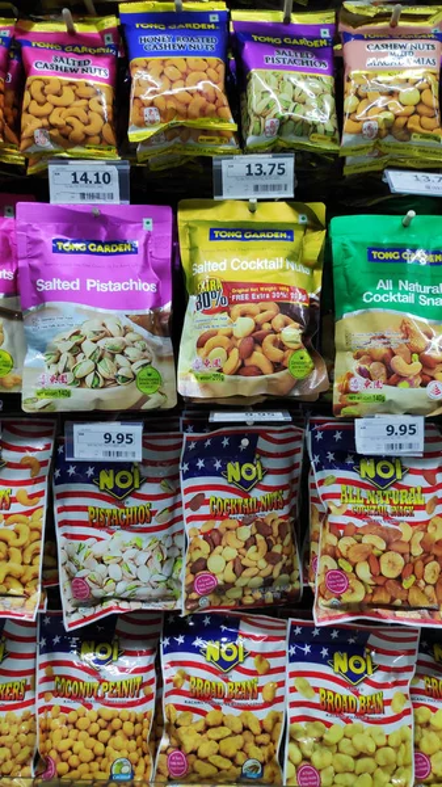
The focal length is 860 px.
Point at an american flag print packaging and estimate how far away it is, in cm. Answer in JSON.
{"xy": [120, 533], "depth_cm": 93.7}
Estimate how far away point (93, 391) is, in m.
0.855
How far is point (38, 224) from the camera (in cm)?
87.3
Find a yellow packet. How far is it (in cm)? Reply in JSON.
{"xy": [252, 299], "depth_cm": 86.1}
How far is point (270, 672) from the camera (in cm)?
95.1
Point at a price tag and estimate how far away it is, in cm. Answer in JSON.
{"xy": [248, 417], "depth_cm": 86.6}
